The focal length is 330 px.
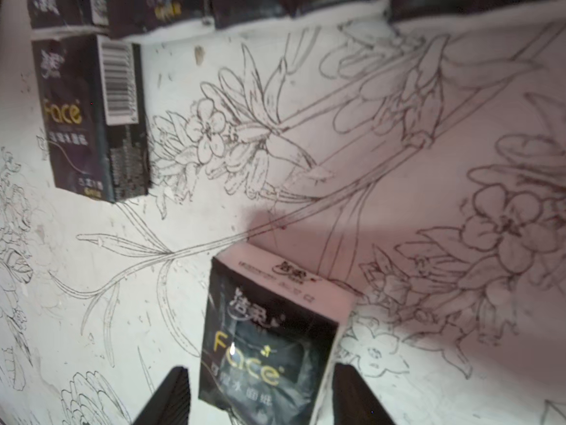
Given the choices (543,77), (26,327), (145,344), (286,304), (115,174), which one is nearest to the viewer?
(543,77)

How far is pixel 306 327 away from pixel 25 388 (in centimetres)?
35.6

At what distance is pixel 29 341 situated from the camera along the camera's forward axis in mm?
275

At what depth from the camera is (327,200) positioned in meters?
0.11

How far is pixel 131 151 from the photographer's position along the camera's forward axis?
135mm

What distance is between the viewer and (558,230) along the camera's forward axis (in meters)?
0.09

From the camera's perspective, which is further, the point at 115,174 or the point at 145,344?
the point at 145,344

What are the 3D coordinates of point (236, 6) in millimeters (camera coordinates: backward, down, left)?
(-84, -51, 12)

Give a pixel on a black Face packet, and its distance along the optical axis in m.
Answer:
(270, 341), 0.106 m

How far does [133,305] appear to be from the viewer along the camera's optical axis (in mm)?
183

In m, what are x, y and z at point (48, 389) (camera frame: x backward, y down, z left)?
(-0.279, 0.144, 0.206)

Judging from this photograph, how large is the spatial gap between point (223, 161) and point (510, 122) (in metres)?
0.09

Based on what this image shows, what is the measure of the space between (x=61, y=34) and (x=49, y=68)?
1.6 cm

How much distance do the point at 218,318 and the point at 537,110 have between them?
0.10 metres

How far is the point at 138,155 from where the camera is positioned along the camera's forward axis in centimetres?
14.0

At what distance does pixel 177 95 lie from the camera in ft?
0.42

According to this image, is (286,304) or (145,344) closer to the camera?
(286,304)

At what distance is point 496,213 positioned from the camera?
0.09 meters
